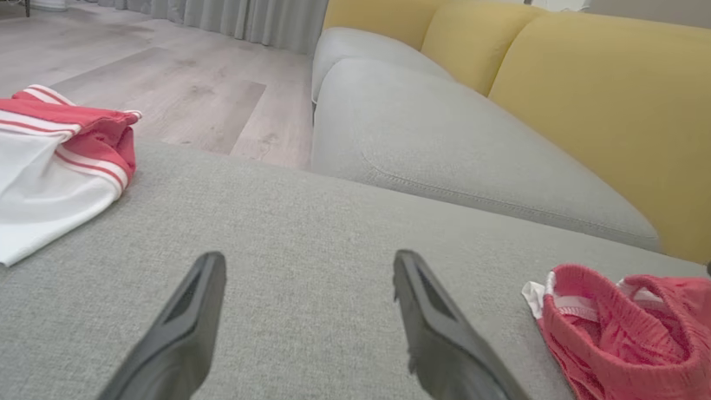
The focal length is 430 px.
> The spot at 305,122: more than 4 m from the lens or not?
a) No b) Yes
a
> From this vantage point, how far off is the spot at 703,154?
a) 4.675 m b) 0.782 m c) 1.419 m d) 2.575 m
b
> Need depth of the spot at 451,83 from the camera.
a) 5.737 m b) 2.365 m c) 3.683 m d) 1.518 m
d
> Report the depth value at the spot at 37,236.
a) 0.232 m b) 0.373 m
a
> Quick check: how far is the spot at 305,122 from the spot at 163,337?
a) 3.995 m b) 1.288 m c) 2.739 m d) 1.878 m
d
